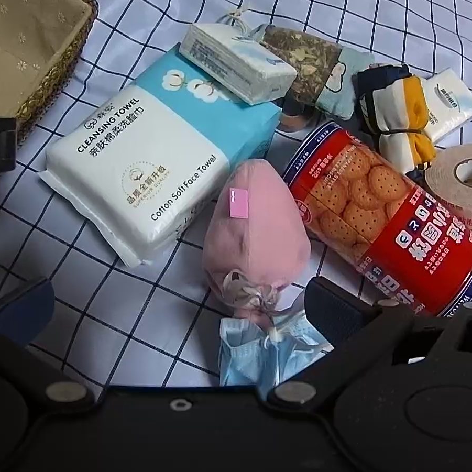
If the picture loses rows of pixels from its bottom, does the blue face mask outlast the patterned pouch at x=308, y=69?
No
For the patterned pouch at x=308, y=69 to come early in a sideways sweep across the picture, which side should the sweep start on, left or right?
Right
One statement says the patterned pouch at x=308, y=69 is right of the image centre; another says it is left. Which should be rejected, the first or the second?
The second
